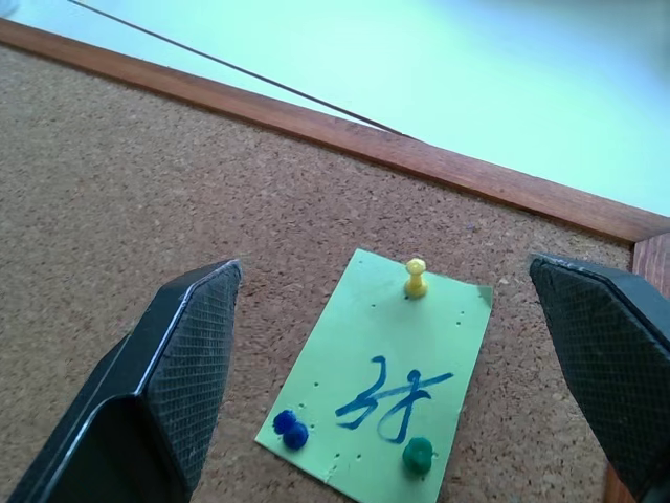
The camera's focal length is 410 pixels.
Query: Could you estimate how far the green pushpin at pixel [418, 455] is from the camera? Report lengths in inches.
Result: 4.4 in
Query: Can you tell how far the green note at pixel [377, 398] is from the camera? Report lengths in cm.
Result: 12.3 cm
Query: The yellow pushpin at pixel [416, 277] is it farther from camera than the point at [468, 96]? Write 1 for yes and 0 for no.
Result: 0
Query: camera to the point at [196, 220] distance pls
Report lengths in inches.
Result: 6.4 in
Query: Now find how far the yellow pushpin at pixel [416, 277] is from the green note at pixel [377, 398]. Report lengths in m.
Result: 0.042 m
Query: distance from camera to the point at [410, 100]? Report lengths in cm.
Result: 21.8 cm
